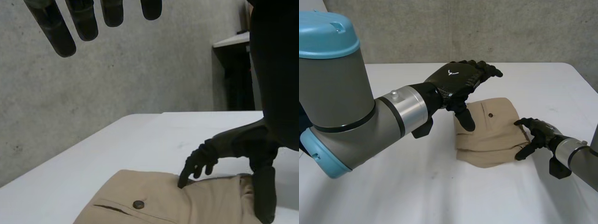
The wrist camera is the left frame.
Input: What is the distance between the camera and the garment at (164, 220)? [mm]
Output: 344 millimeters
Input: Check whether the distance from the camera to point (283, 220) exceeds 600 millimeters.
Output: No
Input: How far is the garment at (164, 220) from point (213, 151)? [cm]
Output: 12.2 centimeters
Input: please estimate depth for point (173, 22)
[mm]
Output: 1280 millimeters
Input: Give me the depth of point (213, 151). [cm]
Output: 35.4 centimeters
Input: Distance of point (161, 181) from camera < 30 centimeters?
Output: No
